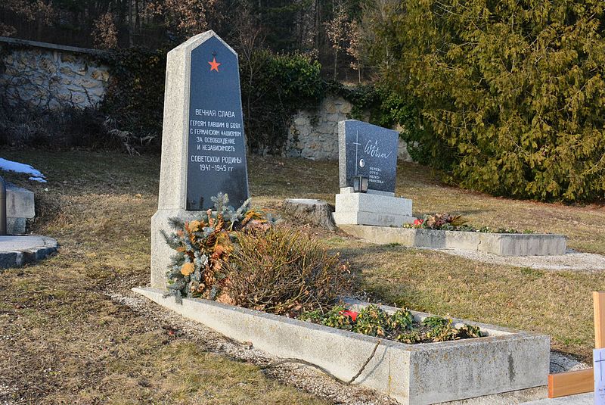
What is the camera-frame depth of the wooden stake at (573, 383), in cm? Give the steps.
Opposite edges: (547, 386), (594, 380)
True size across the line of sight ≈ 17.4 cm
Size in the image = √((594 − 547)² + (386 − 380)²) = 47 px
Focal length ≈ 630 px
Depth = focal length × true size ÷ size in the image = 630 × 17.4 ÷ 47 = 233.2 cm
